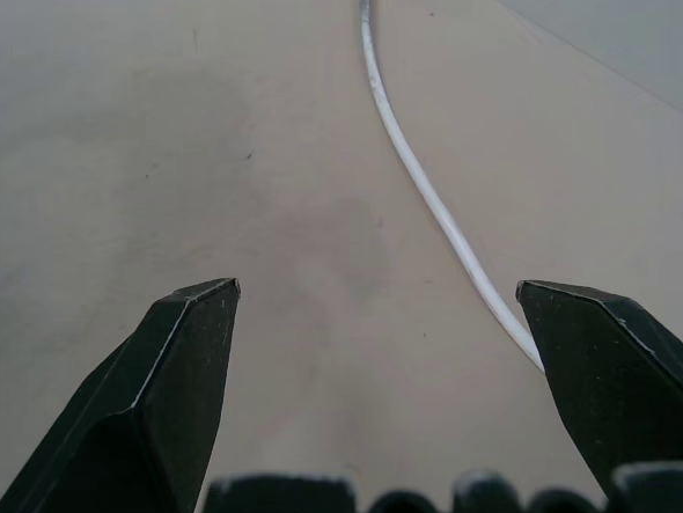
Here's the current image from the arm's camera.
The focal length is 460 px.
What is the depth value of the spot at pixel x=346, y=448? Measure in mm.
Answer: About 145 millimetres
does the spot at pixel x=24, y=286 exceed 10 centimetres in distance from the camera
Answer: Yes
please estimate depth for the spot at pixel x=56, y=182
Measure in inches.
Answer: About 7 inches
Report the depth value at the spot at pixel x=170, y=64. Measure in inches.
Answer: About 9 inches
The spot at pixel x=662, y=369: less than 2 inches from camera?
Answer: No
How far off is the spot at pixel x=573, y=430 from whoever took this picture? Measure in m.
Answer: About 0.08 metres
